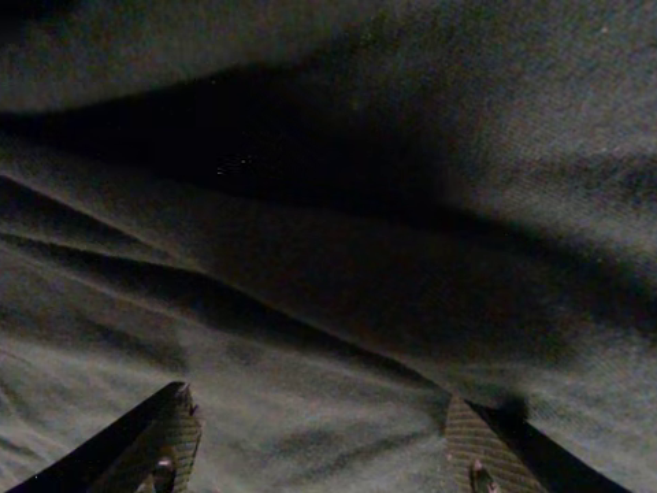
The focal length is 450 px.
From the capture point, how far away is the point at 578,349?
0.077 meters

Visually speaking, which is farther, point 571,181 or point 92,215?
point 92,215

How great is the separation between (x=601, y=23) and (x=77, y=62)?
8.0 centimetres

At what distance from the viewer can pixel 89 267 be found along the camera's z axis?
3.90 inches

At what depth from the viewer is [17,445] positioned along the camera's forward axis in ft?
0.476

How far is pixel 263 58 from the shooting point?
2.65 inches

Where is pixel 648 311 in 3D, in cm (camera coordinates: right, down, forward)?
(5.3, 1.1, 7.3)

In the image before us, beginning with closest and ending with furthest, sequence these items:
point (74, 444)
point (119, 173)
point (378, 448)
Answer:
1. point (119, 173)
2. point (378, 448)
3. point (74, 444)

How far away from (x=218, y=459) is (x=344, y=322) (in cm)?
6.5

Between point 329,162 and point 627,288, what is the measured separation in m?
0.053

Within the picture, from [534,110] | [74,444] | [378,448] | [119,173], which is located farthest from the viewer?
[74,444]

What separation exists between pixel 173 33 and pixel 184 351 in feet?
0.223

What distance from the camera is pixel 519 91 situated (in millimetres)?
62

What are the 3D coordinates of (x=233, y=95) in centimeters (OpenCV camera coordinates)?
(-1.5, -2.4, 7.1)

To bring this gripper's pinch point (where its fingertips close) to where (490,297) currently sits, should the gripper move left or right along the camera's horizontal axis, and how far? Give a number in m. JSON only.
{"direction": "right", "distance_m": 0.030}

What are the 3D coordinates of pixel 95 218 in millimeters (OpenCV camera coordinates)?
(-49, -6, 93)

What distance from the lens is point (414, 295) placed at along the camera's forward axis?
81 millimetres

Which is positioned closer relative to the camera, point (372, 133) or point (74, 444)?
point (372, 133)

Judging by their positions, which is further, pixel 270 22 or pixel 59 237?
pixel 59 237

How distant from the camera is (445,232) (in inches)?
2.99

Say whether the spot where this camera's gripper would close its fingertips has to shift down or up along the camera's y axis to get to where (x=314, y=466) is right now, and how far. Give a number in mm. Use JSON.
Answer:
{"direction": "down", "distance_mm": 22}

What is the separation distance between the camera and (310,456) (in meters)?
0.113

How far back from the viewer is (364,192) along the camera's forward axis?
0.248 feet

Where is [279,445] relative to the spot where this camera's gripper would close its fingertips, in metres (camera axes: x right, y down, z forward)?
(-0.011, 0.017, 0.019)

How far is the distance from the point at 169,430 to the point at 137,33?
0.070m

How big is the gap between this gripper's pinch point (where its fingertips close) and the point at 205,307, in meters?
0.033
